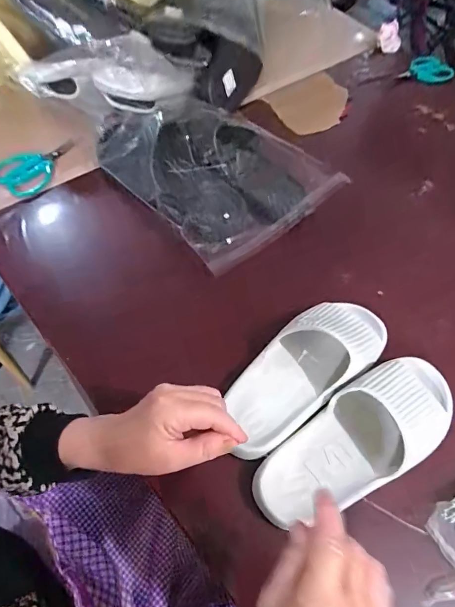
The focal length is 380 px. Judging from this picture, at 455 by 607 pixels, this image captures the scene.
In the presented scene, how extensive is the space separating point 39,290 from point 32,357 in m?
0.752

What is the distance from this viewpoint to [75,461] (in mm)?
293

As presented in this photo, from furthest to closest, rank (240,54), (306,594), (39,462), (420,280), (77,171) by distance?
(420,280)
(240,54)
(77,171)
(39,462)
(306,594)

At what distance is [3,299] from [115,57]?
0.561m

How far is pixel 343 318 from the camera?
467 mm

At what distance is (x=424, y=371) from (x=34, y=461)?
43.8 cm

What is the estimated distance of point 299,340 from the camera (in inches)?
17.61

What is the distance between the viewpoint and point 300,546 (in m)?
0.235

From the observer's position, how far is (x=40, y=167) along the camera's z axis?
0.634m

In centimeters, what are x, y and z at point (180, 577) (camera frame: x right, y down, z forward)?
(-6.7, 39.7, 46.4)

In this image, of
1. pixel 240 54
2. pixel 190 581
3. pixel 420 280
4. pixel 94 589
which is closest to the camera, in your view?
pixel 94 589

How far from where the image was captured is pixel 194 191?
1.942 ft

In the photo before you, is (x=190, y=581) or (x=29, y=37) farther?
(x=29, y=37)

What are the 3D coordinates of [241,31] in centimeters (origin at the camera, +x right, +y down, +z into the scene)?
(1.7, -42.1, 73.0)

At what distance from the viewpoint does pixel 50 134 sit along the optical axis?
2.430 ft

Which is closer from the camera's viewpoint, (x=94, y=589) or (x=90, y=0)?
(x=94, y=589)

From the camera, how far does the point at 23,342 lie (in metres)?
1.289

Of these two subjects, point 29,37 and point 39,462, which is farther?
point 29,37

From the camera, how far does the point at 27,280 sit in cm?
61.9

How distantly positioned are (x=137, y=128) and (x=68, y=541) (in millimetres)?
600

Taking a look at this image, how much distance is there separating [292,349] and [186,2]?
673 mm

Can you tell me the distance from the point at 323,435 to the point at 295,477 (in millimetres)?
58

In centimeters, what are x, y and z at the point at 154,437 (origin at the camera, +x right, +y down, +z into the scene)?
(-5.7, 10.7, 27.0)
